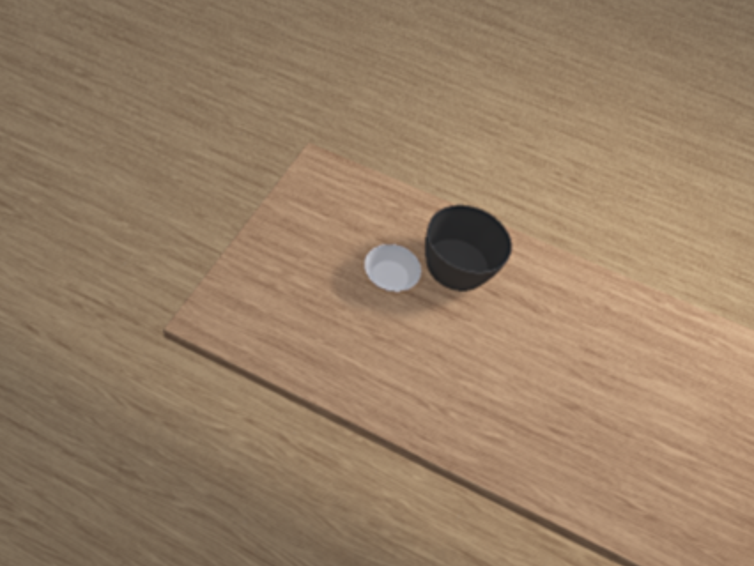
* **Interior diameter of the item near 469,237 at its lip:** 6.2 inches
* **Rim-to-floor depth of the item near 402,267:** 1.1 inches
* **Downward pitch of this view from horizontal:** 54 deg
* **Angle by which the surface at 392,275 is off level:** 0 deg
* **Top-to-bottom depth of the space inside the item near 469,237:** 3.3 inches
